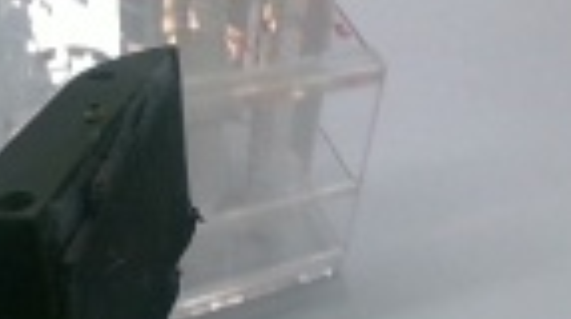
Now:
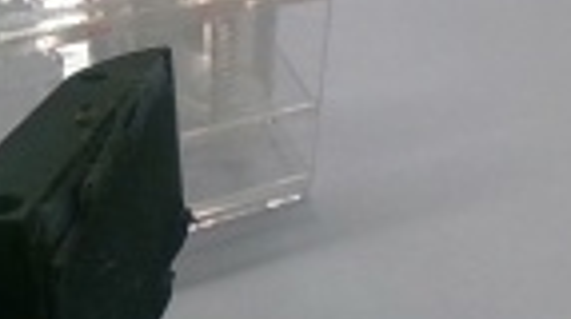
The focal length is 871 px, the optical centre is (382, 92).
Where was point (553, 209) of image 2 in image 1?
out of view
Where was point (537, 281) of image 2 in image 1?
out of view
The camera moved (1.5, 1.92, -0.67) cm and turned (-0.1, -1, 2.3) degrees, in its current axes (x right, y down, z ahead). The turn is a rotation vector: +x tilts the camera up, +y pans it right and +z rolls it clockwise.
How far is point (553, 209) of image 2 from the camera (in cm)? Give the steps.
In image 1: out of view, so can't triangulate
Depth by eye ≈ 25.0 cm
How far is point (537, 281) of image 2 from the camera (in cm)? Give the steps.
In image 1: out of view, so can't triangulate
Depth by eye ≈ 22.9 cm
